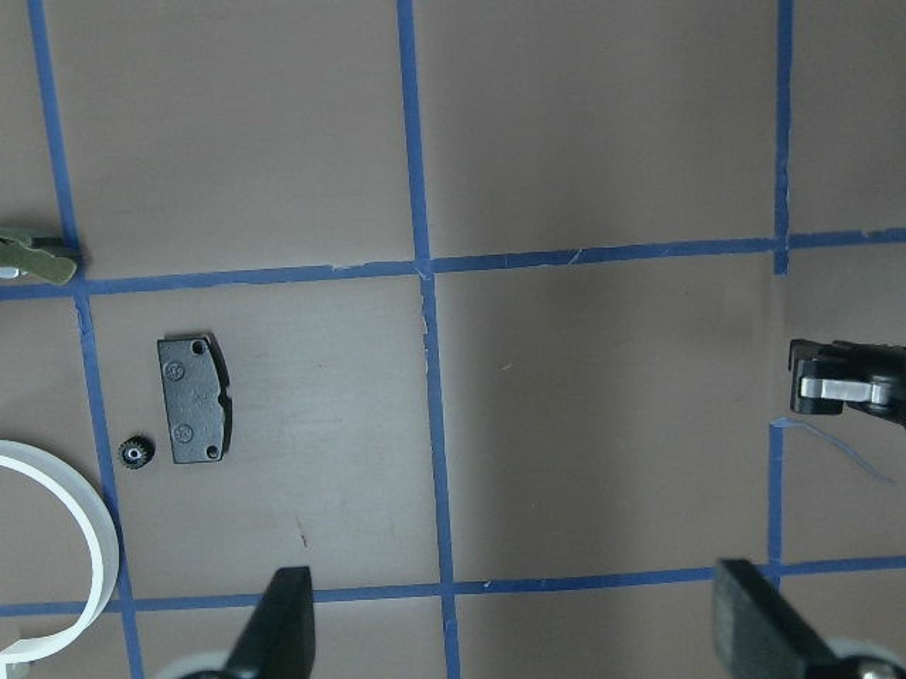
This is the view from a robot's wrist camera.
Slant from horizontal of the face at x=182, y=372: 1 degree
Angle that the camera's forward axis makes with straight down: 9 degrees
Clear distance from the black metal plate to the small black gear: 2 centimeters
